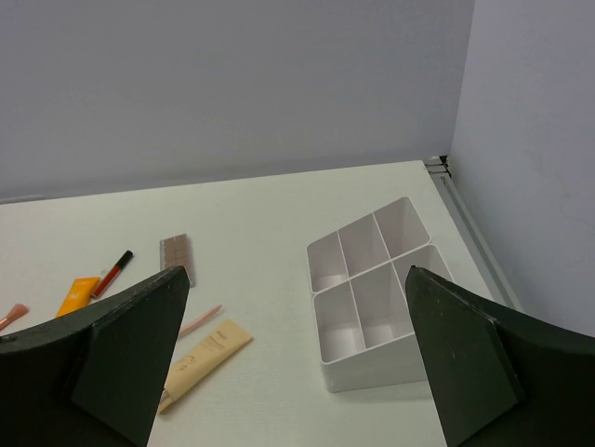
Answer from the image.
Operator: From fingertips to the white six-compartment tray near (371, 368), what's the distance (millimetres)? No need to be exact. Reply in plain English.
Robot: Roughly 289 millimetres.
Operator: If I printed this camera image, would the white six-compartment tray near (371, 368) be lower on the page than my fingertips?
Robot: Yes.
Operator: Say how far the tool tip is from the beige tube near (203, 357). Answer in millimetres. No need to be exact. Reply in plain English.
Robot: Something like 367 millimetres.
